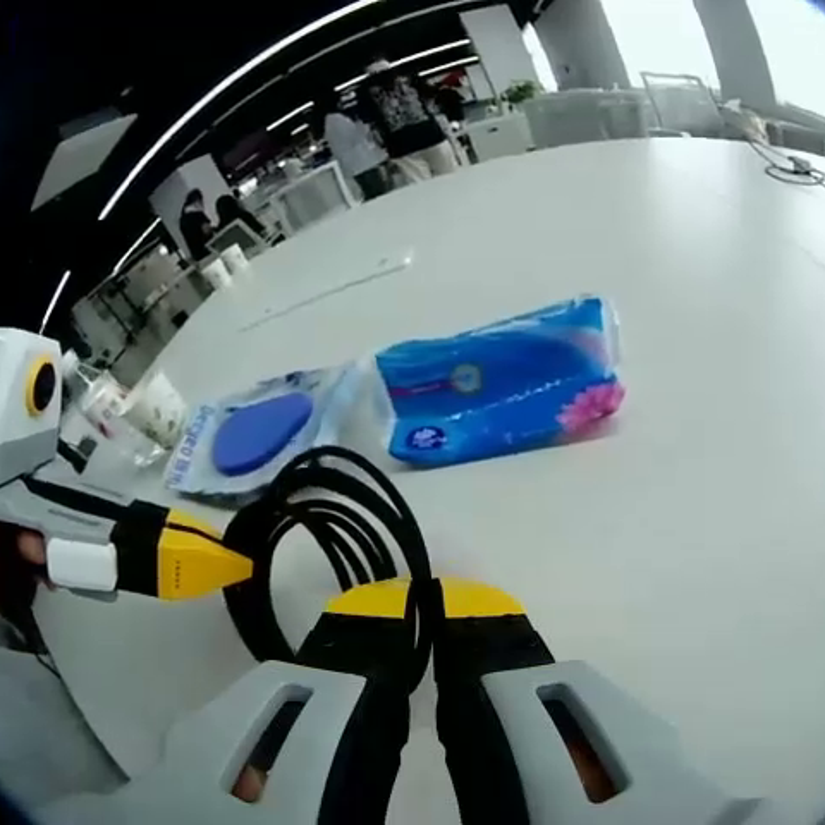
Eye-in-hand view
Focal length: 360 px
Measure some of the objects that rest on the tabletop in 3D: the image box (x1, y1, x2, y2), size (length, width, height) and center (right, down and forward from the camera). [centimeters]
blue tissue pack: [376, 296, 624, 466]; [13.5, 6.4, 3.8]; [4.9, -1.6, 18.7] cm

